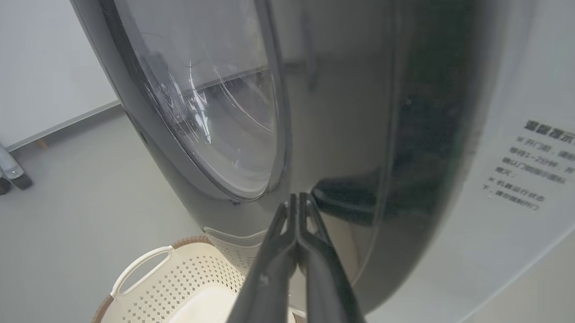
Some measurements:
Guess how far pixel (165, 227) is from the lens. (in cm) 67.0 cm
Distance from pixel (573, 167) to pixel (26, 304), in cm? 85.2 cm
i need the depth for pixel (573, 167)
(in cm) 10.6 cm
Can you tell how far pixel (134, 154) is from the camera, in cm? 92.9 cm
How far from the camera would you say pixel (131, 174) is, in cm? 84.1 cm
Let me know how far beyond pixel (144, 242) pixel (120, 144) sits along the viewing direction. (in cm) 34.4 cm
